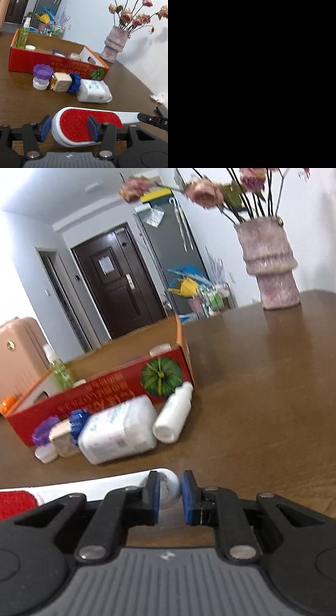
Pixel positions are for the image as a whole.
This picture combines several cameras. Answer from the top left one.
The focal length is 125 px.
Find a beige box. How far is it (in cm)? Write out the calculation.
Pixel: (61, 83)
Edge pixels: (50, 80), (70, 84)
Size in the image = sqrt((70 - 50)^2 + (84 - 80)^2) = 20 px
Physical size ≈ 5.1 cm
Depth = focal length * physical size / size in the image = 125 * 5.1 / 20 = 31.9 cm
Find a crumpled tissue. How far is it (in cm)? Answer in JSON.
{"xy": [158, 97], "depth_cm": 57.2}
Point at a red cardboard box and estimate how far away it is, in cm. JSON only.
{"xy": [57, 66], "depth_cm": 35.0}
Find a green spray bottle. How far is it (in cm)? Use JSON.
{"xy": [23, 37], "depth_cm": 43.6}
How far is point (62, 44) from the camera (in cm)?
53.6
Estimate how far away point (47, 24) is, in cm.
226.9
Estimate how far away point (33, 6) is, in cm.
369.0
